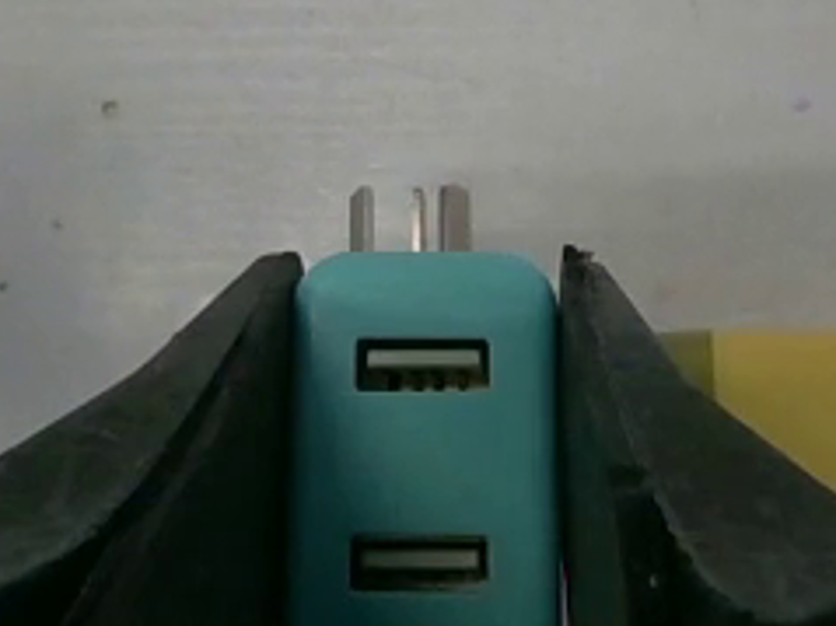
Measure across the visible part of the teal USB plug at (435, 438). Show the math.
Physical size: about 2.4 cm
Endpoints: (295, 438), (554, 438)
Apparent size = 554 - 295 = 259 px
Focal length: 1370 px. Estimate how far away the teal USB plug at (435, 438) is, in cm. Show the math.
Depth = focal length * physical size / apparent size = 1370 * 2.4 / 259 = 12.7 cm
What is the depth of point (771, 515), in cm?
8.2
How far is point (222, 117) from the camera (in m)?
0.23
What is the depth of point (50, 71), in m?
0.23
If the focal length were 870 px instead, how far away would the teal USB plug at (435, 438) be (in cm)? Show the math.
Depth = focal length * physical size / apparent size = 870 * 2.4 / 259 = 8.1 cm
